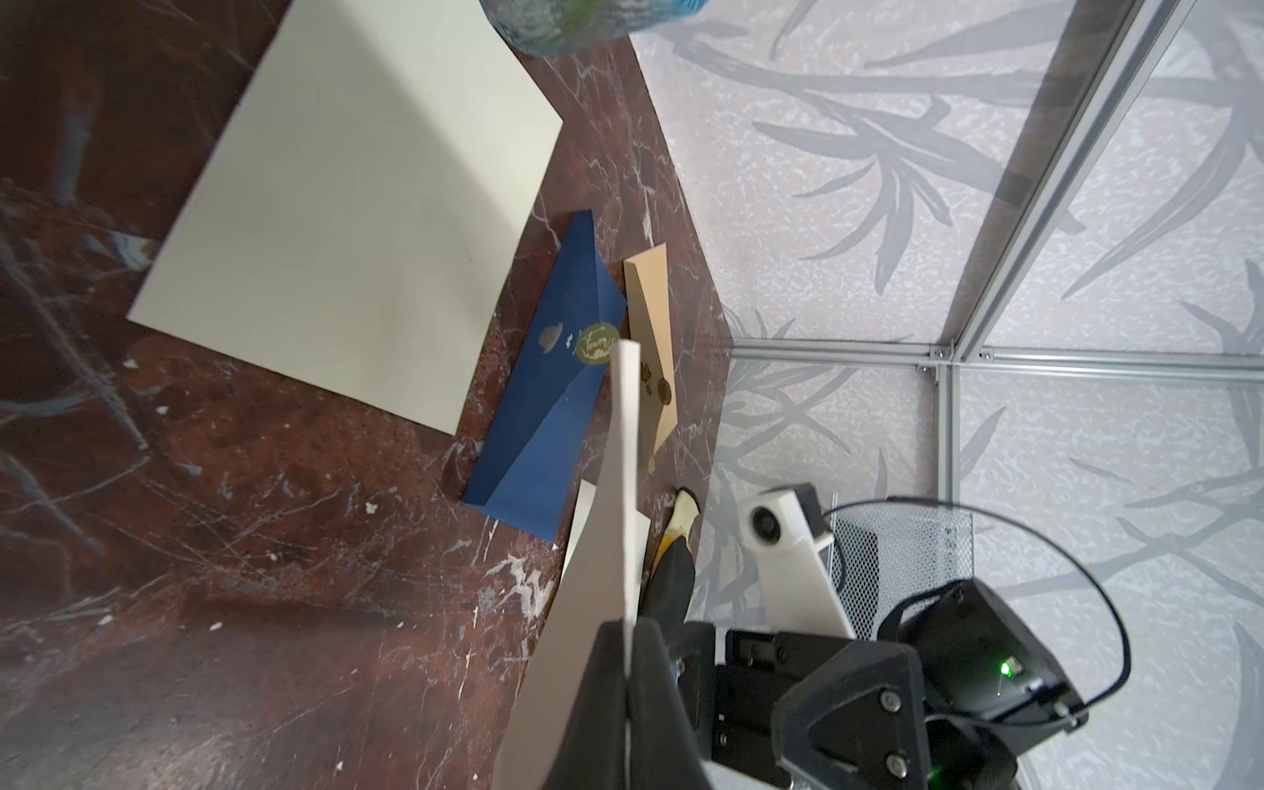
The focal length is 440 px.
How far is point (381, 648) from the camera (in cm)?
22.5
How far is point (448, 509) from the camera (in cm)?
25.8
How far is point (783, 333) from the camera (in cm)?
88.1
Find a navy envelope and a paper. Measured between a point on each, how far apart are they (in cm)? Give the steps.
Navy envelope: pixel (528, 489), depth: about 32.3 cm
Paper: pixel (336, 259), depth: about 18.9 cm
Offset across the image: about 13.0 cm
Depth offset = 32.3 - 18.9 = 13.4 cm
Distance = sqrt(offset across the image^2 + depth offset^2) = sqrt(13.0^2 + 13.4^2) = 18.7 cm
